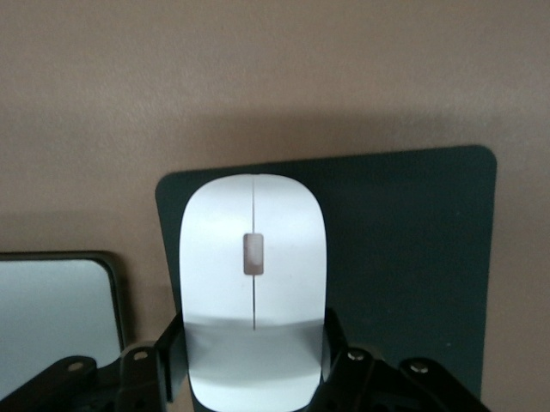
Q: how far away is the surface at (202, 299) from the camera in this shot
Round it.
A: about 13 cm
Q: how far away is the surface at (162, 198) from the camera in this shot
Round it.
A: about 16 cm
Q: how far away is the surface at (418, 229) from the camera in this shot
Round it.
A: about 17 cm
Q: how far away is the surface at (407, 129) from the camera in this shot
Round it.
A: about 16 cm
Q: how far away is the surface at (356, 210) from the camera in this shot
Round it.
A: about 16 cm
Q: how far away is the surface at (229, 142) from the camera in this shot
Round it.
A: about 15 cm
